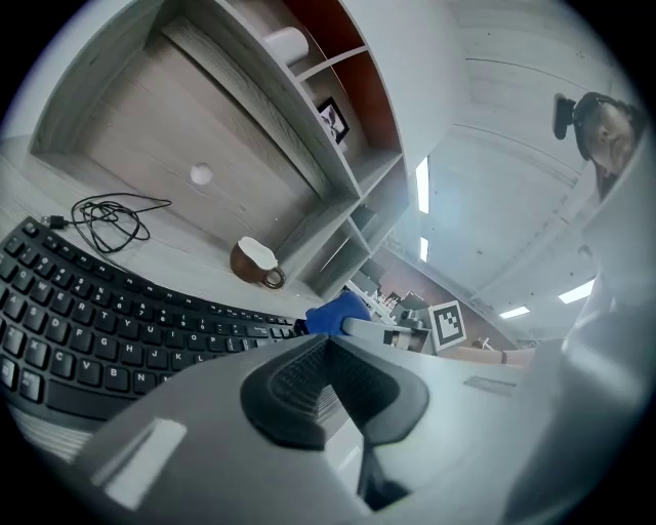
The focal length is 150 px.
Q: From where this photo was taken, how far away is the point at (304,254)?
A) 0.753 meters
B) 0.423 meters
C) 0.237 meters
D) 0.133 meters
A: B
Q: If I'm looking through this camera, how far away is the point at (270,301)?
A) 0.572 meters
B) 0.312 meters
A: B
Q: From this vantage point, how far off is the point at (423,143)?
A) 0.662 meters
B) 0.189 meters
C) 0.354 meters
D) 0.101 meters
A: A
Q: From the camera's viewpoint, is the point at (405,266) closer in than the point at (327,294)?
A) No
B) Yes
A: A
